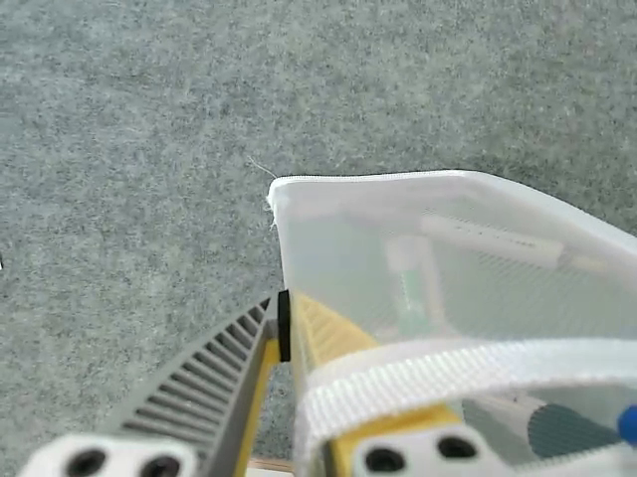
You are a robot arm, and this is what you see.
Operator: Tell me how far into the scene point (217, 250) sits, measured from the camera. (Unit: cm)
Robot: 27.7 cm
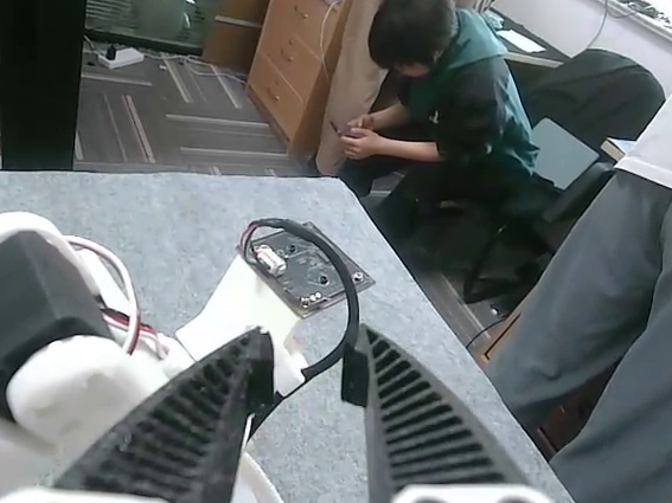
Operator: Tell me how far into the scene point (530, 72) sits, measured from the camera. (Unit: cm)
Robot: 161.4 cm
